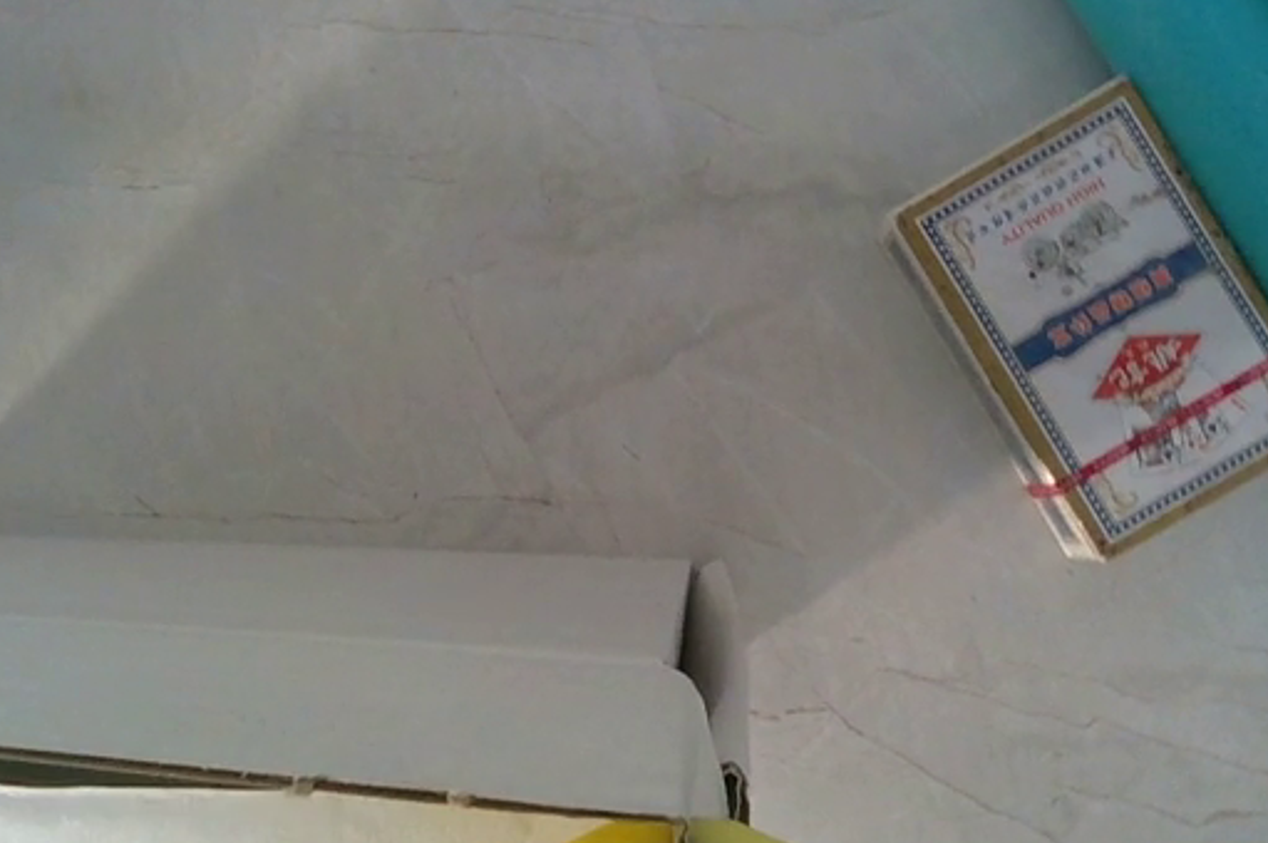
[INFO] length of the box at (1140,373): 3.4 in
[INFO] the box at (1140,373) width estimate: 2.4 in
